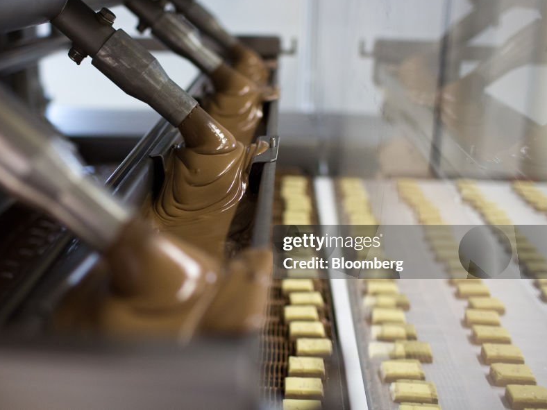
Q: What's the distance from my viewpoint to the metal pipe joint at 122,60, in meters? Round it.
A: 0.79 m
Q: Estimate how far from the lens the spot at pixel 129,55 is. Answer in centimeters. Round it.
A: 79 cm
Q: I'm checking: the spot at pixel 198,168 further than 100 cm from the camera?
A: No
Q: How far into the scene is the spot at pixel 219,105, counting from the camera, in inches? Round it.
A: 44 in
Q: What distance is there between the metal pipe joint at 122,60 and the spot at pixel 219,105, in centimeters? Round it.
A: 34 cm
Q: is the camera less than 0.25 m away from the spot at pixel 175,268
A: No
